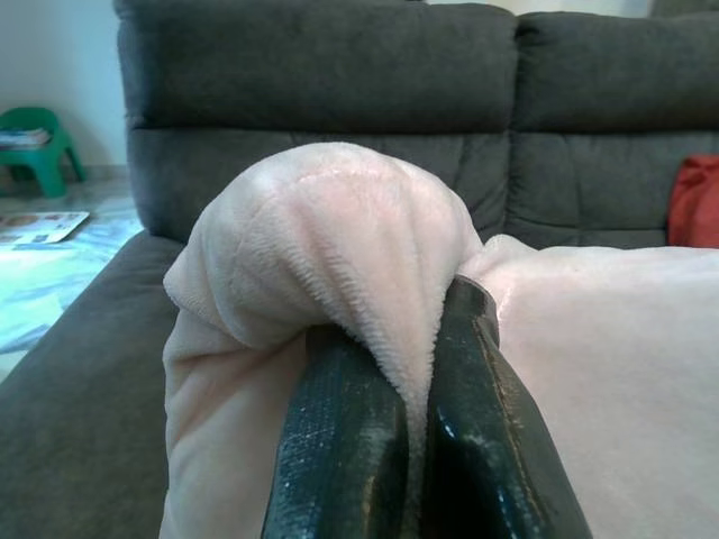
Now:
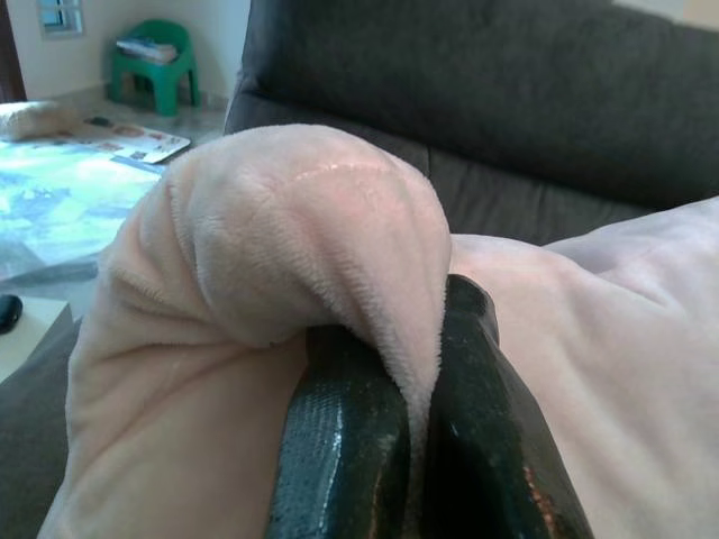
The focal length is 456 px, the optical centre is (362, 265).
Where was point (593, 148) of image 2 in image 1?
[402, 101]
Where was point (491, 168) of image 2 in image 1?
[339, 135]
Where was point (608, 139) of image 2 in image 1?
[410, 92]
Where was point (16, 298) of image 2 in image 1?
out of view
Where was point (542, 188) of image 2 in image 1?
[379, 139]
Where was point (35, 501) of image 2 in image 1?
[79, 398]
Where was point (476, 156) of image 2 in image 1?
[325, 129]
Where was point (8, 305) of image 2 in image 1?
out of view
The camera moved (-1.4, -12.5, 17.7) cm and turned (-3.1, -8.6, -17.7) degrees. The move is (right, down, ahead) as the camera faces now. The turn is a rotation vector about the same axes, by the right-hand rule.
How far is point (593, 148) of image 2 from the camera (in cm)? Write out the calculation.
In image 1: (402, 101)
Lens distortion: small
Without the rotation = (402, 101) rotated by (3.1, 8.6, 17.7) degrees = (528, 99)
Disparity in x = 528 - 593 = -65 px
Pixels from centre = 528 - 362 = 166 px
Depth = (focal length * move right - pixels from centre * move ahead) / disparity = (456 * (-1.4) - 166 * 17.7) / (-65) = (-638.4 - 2938.2) / (-65) = -3576.6 / (-65) = 55.0 cm
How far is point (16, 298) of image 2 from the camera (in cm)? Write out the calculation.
In image 1: out of view, so can't triangulate
Estimated depth: about 76.5 cm
